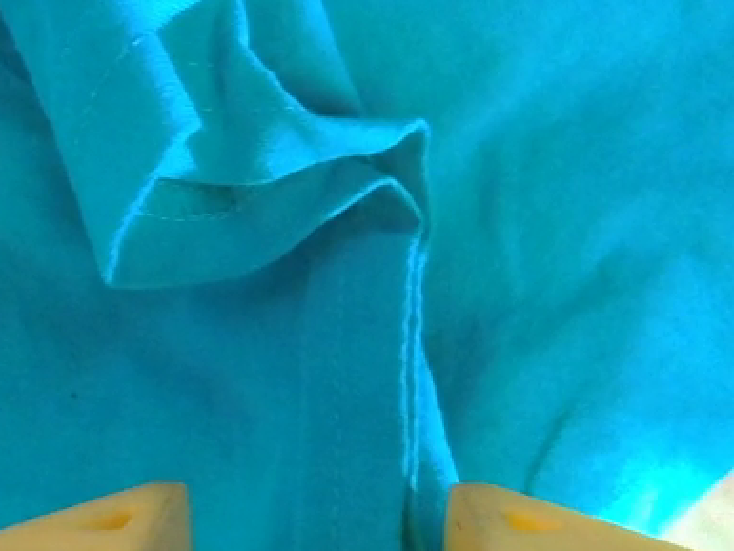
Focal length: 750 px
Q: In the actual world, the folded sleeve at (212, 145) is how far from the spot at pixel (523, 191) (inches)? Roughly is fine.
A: approx. 2 in
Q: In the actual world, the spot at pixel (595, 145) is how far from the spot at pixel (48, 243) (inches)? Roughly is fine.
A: approx. 4 in
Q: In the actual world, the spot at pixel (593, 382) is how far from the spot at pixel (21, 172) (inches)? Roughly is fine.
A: approx. 4 in
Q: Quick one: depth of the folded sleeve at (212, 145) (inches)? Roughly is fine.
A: approx. 4 in
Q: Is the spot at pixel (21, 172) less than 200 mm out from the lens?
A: yes
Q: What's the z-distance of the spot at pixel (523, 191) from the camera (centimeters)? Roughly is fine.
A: approx. 13 cm
